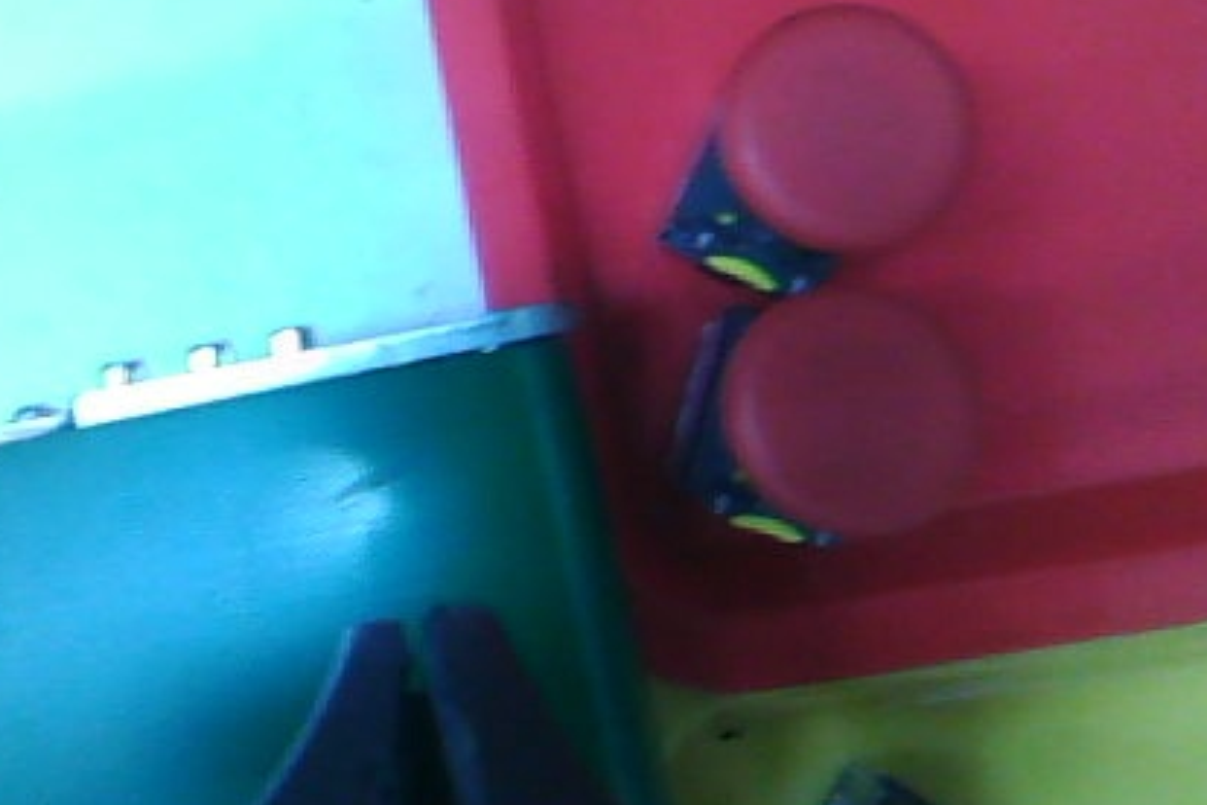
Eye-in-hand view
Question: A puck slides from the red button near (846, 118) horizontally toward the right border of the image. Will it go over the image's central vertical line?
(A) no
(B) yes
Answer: A

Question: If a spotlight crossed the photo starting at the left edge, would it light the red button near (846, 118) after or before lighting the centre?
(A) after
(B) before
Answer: A

